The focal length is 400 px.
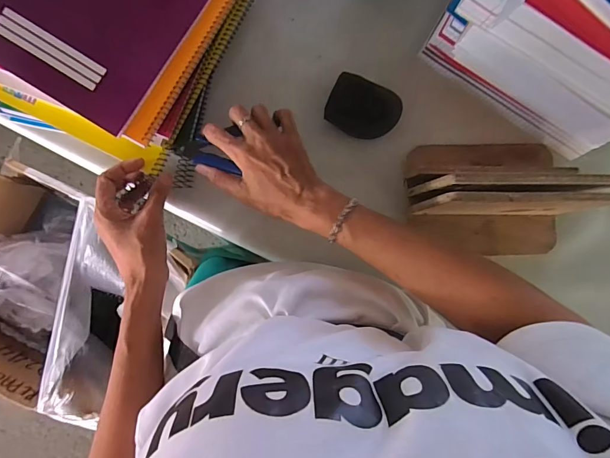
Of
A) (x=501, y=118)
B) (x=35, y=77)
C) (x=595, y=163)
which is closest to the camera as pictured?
(x=35, y=77)

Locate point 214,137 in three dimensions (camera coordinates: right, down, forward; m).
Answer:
(-0.093, -0.094, 0.406)

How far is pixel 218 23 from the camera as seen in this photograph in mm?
422

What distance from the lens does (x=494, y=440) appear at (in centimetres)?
18.9

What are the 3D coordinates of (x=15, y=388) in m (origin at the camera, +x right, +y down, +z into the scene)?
(-0.377, 0.208, 0.513)

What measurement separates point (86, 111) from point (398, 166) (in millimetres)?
348

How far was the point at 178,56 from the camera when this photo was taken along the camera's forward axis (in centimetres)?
40.7

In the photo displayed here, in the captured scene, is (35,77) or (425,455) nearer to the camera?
(425,455)

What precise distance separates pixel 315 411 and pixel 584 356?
0.582ft

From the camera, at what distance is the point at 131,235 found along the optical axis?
1.256ft

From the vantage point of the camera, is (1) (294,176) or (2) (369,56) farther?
(2) (369,56)

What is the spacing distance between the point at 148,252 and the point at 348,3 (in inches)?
14.95

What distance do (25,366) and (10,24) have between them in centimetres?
44.1

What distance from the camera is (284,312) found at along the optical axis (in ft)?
1.158

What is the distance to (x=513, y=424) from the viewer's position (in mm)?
197

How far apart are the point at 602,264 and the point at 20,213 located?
0.804 metres

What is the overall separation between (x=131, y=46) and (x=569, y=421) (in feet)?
1.521

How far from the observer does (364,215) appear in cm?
38.1

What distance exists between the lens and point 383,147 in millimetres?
487

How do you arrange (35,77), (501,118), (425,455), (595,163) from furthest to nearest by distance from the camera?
1. (595,163)
2. (501,118)
3. (35,77)
4. (425,455)

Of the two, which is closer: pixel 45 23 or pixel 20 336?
pixel 45 23

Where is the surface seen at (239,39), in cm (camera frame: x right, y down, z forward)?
(-7.8, -22.3, 46.9)

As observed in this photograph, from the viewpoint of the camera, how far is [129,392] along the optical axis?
0.349 m
